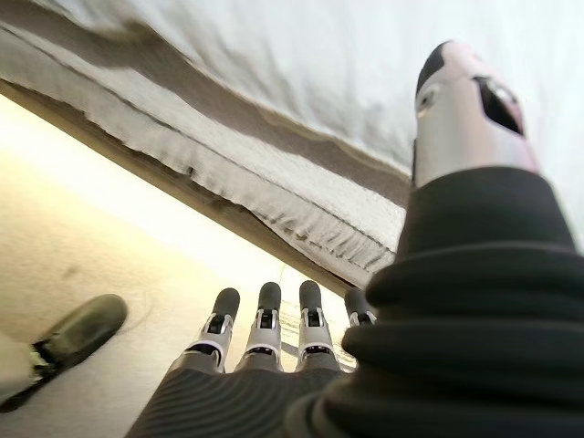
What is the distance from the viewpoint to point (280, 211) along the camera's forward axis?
0.992 ft

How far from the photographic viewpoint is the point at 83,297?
35.1 cm

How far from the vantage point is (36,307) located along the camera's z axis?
332 millimetres

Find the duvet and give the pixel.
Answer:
(319,82)

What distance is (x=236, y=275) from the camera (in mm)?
428

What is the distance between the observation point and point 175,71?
8.94 inches

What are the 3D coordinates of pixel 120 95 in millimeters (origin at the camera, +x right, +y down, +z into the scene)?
(-157, -119, 255)

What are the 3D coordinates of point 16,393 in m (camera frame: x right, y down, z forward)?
(-0.306, 0.188, 0.302)

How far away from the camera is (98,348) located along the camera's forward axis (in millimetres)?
343

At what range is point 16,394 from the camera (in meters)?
0.303

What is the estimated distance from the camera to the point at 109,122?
28.2 centimetres
